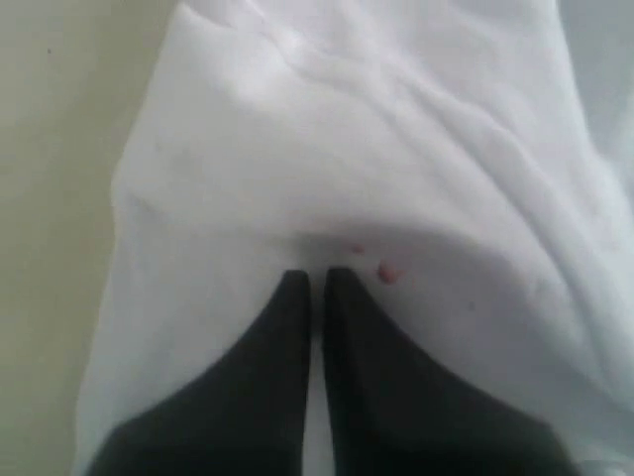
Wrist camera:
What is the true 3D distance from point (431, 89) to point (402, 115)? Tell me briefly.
~1.1 cm

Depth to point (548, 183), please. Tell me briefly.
Looks like 12.4 cm.

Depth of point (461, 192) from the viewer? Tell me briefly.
I'd estimate 12.6 cm.

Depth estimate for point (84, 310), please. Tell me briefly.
Roughly 13.8 cm from the viewpoint.

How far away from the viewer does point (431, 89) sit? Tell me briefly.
13.3 cm.

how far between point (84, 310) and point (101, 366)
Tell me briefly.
I'd say 1.6 cm.

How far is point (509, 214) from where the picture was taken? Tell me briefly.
I'd estimate 12.4 cm.

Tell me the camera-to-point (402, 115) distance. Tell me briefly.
Estimated at 13.2 cm.

